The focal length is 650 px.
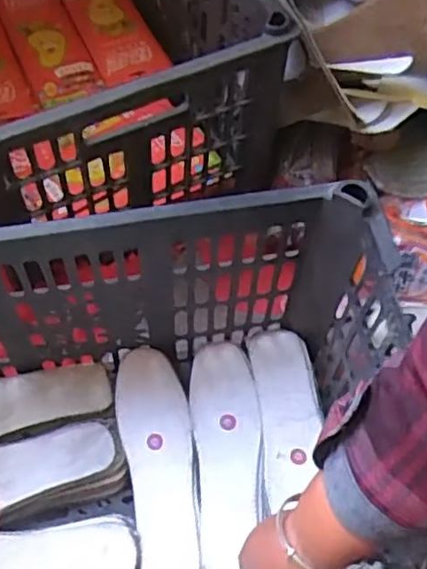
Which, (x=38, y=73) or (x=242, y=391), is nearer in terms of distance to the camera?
(x=242, y=391)

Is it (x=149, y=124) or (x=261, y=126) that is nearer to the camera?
(x=149, y=124)

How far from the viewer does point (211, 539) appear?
0.601 m

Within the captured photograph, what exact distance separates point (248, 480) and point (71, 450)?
17.3 centimetres

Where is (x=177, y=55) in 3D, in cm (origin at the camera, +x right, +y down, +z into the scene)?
(-5.2, -32.8, 92.3)

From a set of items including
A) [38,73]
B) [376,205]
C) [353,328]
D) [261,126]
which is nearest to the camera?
[376,205]

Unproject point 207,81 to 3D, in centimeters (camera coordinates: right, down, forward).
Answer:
(-0.6, -19.0, 60.6)

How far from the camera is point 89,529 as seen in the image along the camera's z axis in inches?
23.13

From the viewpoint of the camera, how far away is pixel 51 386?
652 mm

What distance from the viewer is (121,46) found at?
35.20 inches

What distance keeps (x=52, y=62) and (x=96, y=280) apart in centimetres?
45.3

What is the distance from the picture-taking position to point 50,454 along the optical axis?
61.5 cm

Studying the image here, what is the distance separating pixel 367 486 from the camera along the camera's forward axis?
368 millimetres

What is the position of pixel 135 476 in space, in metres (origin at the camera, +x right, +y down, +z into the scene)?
(-0.076, 0.186, 0.620)

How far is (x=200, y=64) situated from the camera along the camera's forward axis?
585 mm

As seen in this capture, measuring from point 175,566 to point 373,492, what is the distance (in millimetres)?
285

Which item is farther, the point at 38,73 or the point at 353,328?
the point at 38,73

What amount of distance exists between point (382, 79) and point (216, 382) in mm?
377

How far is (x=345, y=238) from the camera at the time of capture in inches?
20.87

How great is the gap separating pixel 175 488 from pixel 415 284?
1.137 ft

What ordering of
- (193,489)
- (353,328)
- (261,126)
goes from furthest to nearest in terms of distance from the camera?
(261,126), (193,489), (353,328)

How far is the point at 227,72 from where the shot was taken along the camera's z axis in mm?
610

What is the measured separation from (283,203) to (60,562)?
14.65 inches
